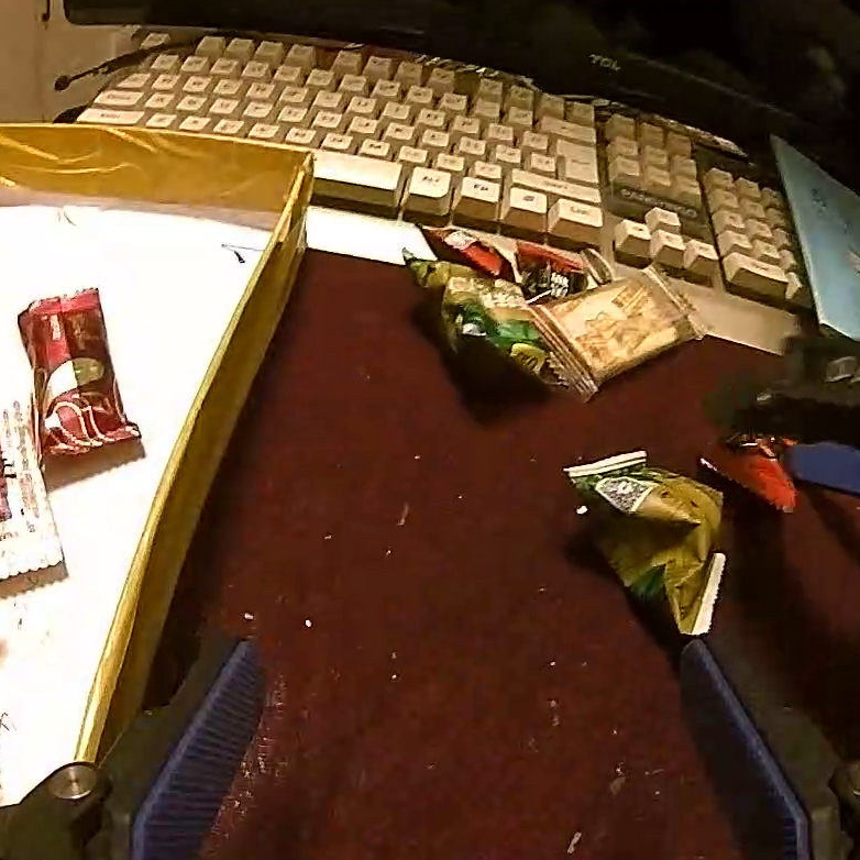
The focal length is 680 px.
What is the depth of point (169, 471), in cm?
14.5
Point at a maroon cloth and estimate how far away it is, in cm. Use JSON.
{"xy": [458, 640], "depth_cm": 18.5}
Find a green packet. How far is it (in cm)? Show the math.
Pixel: (658, 526)
Edge pixels: (605, 561), (722, 516)
Span in the image = sqrt((722 - 605)**2 + (561 - 516)**2) = 125 px
Physical span ~ 3.9 cm
Distance from the camera = focal length * physical span / span in the image = 680 * 3.9 / 125 = 21.2 cm
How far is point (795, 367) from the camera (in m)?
0.16
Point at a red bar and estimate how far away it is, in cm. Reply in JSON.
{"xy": [74, 371], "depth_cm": 19.3}
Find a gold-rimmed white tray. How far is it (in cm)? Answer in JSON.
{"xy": [196, 423], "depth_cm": 15.8}
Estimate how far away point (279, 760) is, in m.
0.15
